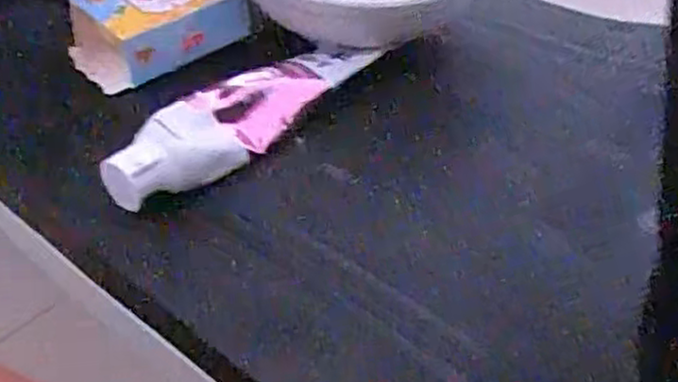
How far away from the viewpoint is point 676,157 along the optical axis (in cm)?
40.1

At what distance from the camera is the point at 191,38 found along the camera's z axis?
18.35 inches

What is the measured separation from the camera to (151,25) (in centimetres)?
45.4

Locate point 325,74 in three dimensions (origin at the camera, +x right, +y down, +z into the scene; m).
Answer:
(-0.009, -0.073, 0.451)

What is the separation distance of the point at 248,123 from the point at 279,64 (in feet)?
0.165

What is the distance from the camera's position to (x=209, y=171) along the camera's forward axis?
39.9cm

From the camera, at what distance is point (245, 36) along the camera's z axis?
0.478m

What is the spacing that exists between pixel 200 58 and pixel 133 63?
0.144 ft

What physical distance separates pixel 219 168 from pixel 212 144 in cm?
1.4

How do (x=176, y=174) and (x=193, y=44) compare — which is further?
(x=193, y=44)

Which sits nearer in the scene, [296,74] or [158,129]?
[158,129]

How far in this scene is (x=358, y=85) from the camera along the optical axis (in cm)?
44.5

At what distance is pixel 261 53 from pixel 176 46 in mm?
57

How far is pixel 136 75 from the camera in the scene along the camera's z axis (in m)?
0.486

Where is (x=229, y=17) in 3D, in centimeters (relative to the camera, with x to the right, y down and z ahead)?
(-7.1, -11.3, 46.5)

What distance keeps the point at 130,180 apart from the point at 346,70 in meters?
0.159

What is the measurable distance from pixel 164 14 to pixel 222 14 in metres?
0.036

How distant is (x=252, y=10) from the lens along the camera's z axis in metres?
0.469

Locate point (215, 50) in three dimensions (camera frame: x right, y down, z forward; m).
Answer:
(-0.083, -0.094, 0.480)

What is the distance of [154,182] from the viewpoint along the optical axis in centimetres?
37.5
